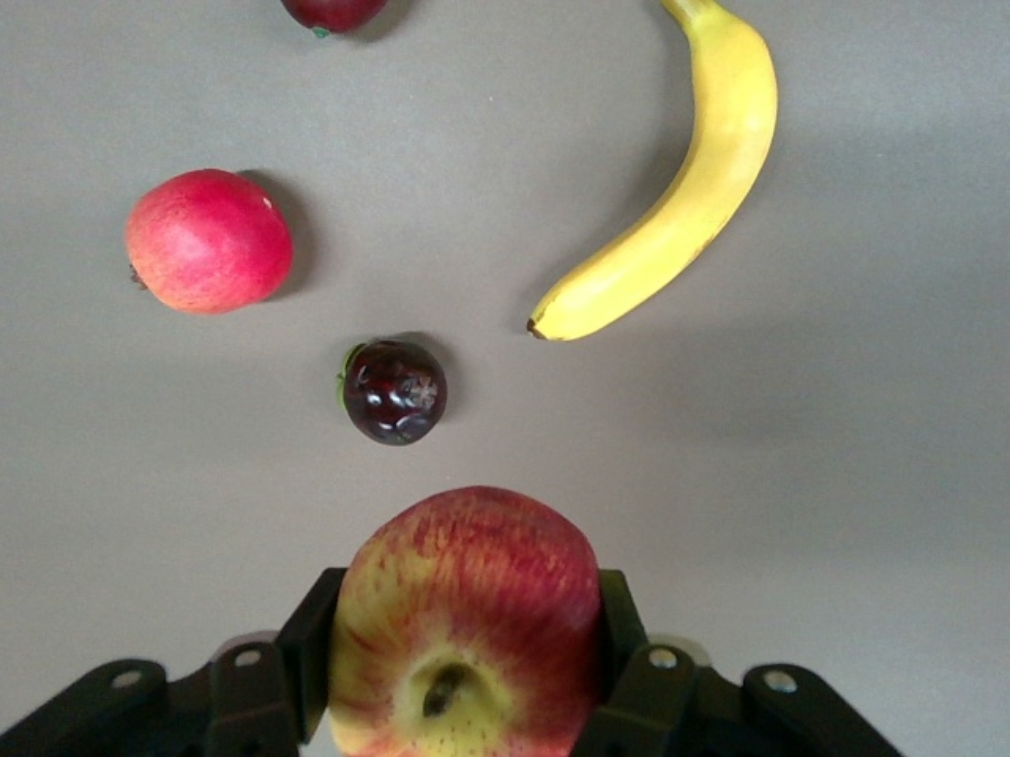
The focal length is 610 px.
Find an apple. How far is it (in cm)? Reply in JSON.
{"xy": [464, 623], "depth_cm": 12.2}
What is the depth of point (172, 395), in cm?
40.3
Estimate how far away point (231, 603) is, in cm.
46.1
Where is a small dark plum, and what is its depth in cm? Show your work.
Position in the image: (395, 391)
Edges: (393, 338), (393, 445)
Apparent span = 445 - 338 = 107 px
Real span: about 6.2 cm
Distance from the camera = focal length * real span / apparent span = 610 * 6.2 / 107 = 35.3 cm
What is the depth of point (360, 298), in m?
0.372
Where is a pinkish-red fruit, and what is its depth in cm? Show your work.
Position in the image: (210, 238)
Edges: (133, 267), (283, 217)
Apparent span = sqrt((283 - 133)^2 + (267 - 217)^2) = 158 px
Real span: about 7.8 cm
Distance from the camera = focal length * real span / apparent span = 610 * 7.8 / 158 = 30.1 cm
